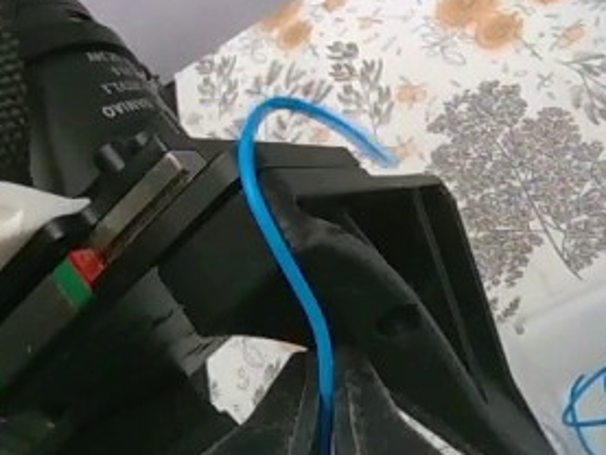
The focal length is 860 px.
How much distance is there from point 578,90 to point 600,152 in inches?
1.85

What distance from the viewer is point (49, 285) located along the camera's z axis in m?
0.130

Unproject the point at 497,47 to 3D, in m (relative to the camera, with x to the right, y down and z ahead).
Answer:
(0.118, -0.109, 0.520)

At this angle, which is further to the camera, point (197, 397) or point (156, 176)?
point (197, 397)

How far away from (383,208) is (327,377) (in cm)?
5.4

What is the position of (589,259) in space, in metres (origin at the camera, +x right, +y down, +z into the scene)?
(0.136, 0.015, 0.403)

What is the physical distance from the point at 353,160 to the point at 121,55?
5.5 cm

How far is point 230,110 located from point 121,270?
51.2 centimetres

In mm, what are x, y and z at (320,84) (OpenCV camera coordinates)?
(13, -97, 591)

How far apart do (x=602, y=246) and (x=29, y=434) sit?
30.3 cm

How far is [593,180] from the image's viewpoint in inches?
16.81

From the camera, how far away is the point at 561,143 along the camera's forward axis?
0.451m

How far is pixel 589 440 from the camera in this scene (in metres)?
0.350

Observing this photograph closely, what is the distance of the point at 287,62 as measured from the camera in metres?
0.625

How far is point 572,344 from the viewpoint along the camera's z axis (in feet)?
1.144

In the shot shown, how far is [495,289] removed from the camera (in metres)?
0.421

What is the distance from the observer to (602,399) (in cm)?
35.6

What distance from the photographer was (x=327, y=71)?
596mm
